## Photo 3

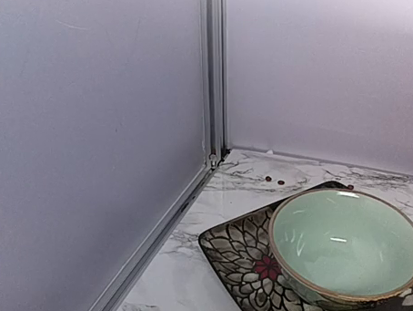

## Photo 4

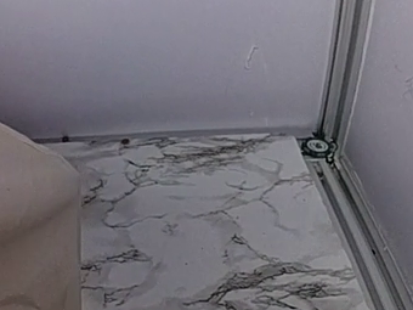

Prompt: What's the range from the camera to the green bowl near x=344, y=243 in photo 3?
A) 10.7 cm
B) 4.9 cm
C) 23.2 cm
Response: C)

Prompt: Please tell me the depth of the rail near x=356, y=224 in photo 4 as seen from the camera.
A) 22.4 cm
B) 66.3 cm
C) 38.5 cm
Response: C)

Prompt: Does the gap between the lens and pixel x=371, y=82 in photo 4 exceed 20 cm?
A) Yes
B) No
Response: A)

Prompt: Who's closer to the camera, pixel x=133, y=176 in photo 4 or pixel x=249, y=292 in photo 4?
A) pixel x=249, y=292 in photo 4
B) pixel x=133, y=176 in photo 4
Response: A)

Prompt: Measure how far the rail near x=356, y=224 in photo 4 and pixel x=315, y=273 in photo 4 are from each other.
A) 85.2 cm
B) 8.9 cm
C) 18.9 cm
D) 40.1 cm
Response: B)

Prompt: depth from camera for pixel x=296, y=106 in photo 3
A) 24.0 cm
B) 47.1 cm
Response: B)

